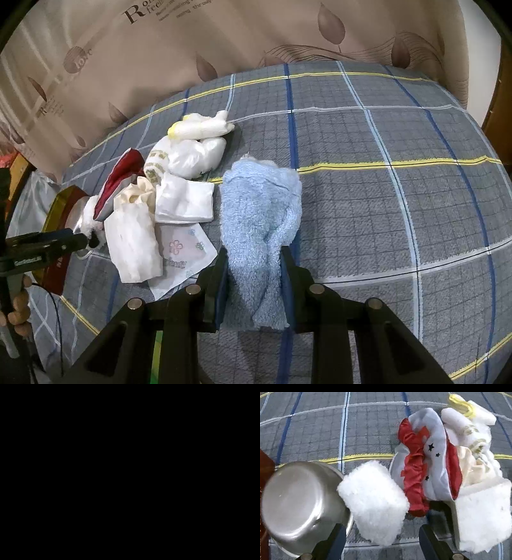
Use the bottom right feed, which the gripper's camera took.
- How about the white fluffy cloth located at [374, 505], does it exceed 0.13 meters across? Yes or no?
- No
- Looking at this photo, what's the depth of the white fluffy cloth located at [374, 505]?
- Around 0.131 meters
